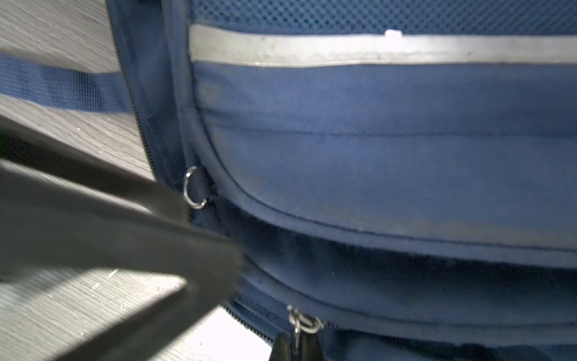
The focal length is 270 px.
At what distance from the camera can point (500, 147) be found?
84 mm

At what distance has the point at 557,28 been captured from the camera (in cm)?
8.3

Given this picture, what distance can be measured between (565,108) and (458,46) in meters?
0.038

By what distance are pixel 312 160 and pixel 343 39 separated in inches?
1.43

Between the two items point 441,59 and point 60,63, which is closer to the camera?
point 441,59

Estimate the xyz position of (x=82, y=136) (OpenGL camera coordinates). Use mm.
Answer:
(-140, 28, -190)

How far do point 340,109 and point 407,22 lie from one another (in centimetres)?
3.2

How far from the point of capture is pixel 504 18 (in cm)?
8.4

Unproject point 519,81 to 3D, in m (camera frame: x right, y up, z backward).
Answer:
(0.072, 0.029, -0.083)

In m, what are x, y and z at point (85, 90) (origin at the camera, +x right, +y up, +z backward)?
(-0.134, 0.056, -0.187)

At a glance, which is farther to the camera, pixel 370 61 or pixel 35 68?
pixel 35 68

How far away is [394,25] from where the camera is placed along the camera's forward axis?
8.4 cm

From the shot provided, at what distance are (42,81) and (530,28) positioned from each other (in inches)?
10.38

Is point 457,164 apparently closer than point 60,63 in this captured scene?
Yes

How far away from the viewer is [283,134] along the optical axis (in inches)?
3.53

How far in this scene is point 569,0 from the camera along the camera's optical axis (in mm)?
82

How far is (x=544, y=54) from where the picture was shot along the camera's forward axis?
3.27 inches

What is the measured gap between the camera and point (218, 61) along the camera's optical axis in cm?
8.8

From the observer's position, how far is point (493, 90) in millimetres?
83

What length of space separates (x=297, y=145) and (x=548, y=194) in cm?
7.8

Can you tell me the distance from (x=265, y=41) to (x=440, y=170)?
0.066 metres
